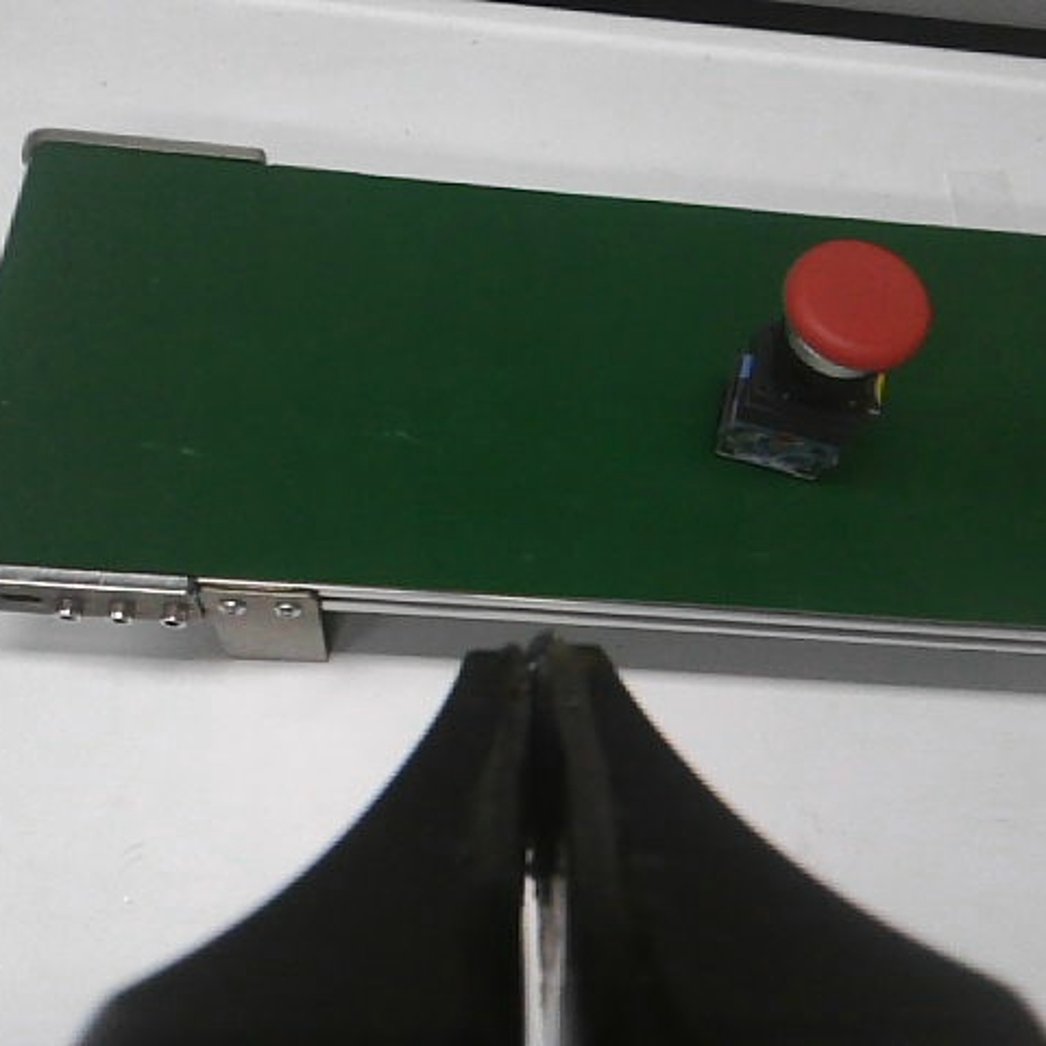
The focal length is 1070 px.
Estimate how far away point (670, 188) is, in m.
0.468
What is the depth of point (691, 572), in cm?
31.6
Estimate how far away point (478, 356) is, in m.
0.341
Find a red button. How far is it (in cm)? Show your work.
Location: (857, 299)
Edges: (789, 271), (924, 338)
Apparent span = sqrt((924 - 789)**2 + (338 - 271)**2) = 151 px
True span ~ 3.8 cm
Depth = focal length * true span / apparent span = 1070 * 3.8 / 151 = 26.9 cm
